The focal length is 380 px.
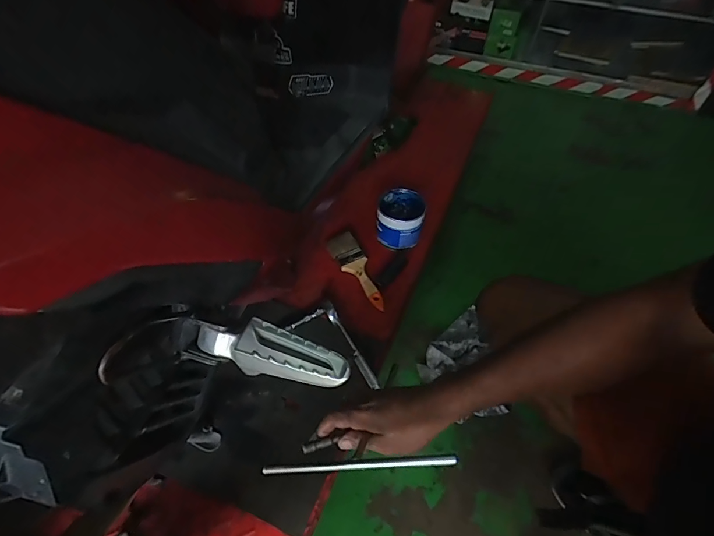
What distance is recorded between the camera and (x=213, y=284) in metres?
0.26

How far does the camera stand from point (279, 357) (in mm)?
242

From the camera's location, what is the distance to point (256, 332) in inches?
9.95

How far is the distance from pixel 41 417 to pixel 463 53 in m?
1.83

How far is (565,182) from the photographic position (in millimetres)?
1454

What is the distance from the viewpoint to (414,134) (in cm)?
110.9

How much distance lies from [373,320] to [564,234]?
3.927ft

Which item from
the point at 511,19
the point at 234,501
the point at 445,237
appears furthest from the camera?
the point at 511,19

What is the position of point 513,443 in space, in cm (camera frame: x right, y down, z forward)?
(28.8, 32.2, 70.5)

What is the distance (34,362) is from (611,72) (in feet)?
6.27

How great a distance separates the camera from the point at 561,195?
1.48 m

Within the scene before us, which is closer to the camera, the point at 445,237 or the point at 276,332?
the point at 276,332

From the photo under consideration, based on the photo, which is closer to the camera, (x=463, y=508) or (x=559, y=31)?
(x=463, y=508)

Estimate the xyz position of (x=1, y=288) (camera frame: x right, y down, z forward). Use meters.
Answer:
(-0.134, 0.008, 0.145)

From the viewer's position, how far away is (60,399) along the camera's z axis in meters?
0.23

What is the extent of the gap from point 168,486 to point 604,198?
1642mm

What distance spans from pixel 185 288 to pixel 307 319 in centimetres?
46.7

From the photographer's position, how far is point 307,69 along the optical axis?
0.69 metres

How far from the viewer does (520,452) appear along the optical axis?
2.288 feet

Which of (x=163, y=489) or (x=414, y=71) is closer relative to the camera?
(x=163, y=489)

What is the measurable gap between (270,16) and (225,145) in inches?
16.00

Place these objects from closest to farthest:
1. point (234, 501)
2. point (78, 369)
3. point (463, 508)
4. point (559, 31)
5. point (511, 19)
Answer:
point (78, 369) → point (234, 501) → point (463, 508) → point (511, 19) → point (559, 31)

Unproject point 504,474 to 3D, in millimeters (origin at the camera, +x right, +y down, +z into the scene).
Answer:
(262, 368, 685)
